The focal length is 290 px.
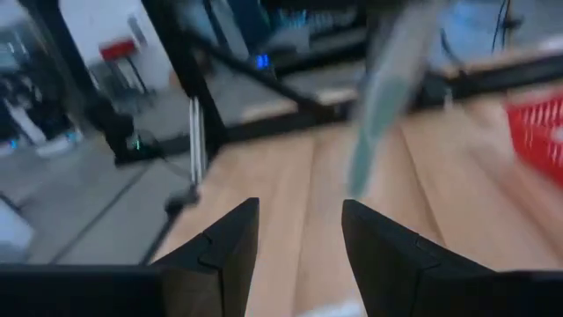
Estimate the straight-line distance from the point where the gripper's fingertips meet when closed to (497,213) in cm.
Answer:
25.3

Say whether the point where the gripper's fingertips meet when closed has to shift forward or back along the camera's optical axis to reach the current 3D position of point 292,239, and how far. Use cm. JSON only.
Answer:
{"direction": "forward", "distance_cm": 20.8}

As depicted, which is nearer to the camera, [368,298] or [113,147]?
[368,298]

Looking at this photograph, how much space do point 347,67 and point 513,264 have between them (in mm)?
615

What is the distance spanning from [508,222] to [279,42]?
0.799 metres

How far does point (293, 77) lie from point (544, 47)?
0.529 m

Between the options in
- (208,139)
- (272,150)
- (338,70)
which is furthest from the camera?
(338,70)

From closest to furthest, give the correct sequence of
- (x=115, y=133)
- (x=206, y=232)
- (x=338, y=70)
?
(x=206, y=232) < (x=115, y=133) < (x=338, y=70)

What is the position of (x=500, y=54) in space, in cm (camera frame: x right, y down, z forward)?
(41.8, -20.3, 53.7)

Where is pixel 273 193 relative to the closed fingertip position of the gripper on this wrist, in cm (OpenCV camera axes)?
(-1.9, 2.6, 29.0)

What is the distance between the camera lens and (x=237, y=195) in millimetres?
419

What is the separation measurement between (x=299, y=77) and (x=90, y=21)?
335.0cm

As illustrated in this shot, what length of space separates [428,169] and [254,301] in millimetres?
249

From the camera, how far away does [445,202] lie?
29.5 cm

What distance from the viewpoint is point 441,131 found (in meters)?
0.402

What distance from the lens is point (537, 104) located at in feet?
1.016

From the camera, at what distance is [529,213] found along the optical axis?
0.258 meters

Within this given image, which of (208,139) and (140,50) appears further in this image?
(140,50)

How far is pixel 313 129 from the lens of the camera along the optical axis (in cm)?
52.2

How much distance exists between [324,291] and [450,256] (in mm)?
214

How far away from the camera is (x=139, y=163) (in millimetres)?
651

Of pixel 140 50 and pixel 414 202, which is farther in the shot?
pixel 140 50

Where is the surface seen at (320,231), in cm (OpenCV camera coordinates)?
(4.5, 7.7, 31.5)

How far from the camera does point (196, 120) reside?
526 millimetres

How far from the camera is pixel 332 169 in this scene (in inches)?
15.87

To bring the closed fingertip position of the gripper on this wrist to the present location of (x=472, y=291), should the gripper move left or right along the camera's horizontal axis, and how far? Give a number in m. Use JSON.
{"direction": "right", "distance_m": 0.020}

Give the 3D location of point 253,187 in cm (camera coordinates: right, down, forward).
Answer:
(-3.8, 3.8, 42.7)
